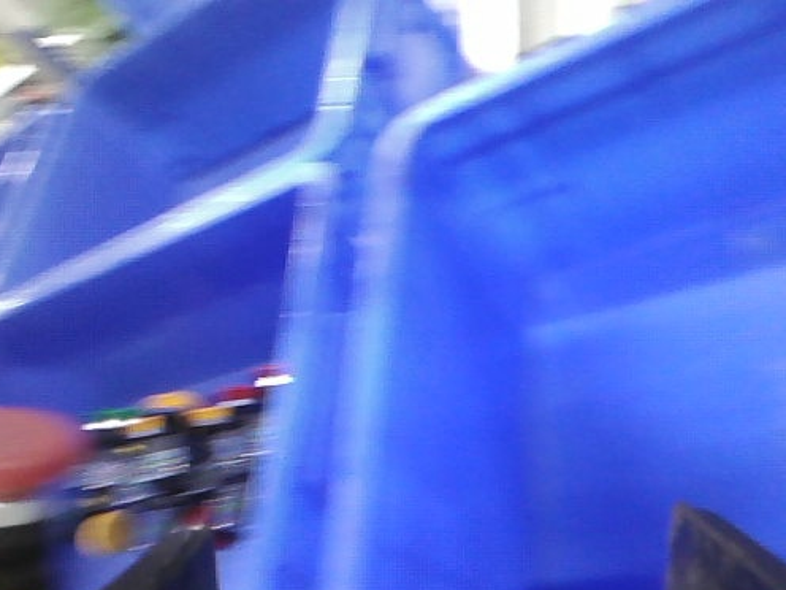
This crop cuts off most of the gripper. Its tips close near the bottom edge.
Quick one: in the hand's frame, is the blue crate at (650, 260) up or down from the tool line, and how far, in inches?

down 1.8 in

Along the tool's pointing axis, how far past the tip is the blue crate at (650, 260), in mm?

405 mm

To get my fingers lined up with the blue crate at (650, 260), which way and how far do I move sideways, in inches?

right 5.5 in

